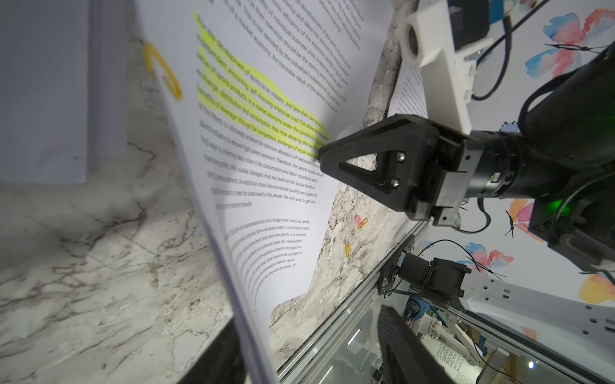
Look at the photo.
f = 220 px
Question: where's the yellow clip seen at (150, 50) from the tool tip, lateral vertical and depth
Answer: Left by 2.7 inches; up by 3.9 inches; forward by 1.8 inches.

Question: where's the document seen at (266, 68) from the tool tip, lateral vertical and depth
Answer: Left by 1.1 inches; up by 3.7 inches; forward by 3.5 inches.

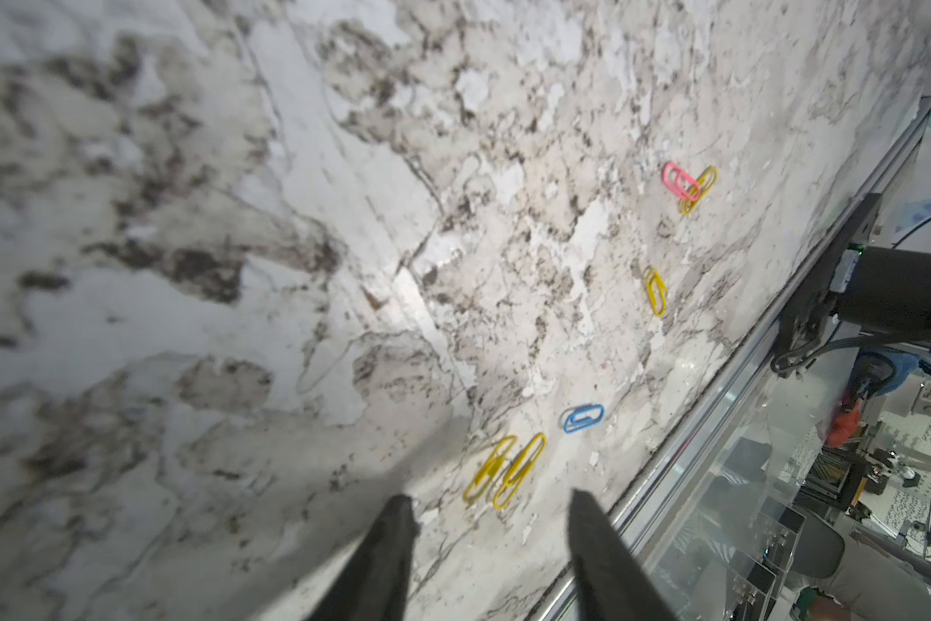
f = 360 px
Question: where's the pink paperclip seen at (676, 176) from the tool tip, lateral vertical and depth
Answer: Right by 3.0 inches; up by 2.6 inches; forward by 3.3 inches.

